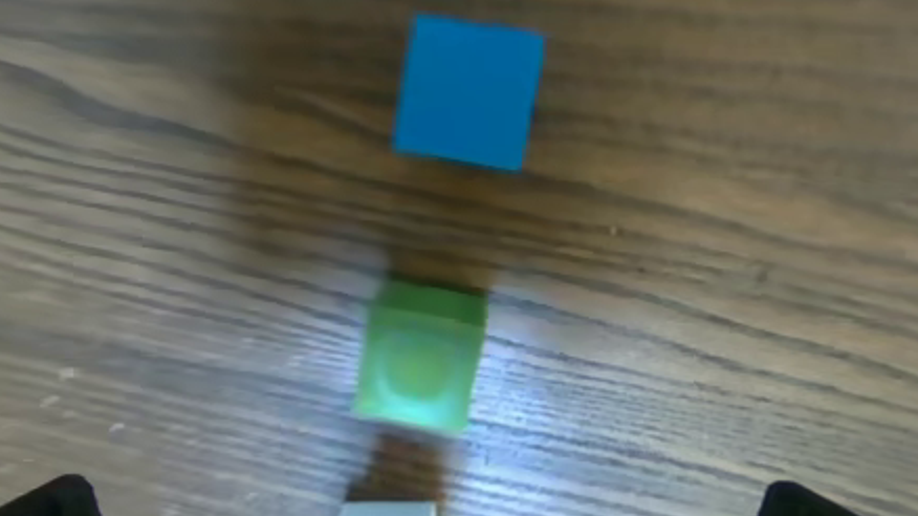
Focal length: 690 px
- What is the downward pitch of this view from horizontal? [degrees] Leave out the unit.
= 79
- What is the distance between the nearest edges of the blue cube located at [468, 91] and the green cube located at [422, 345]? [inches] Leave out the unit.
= 1.2
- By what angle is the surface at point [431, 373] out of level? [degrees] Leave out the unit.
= 1
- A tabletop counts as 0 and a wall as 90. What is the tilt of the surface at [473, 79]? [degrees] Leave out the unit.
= 1
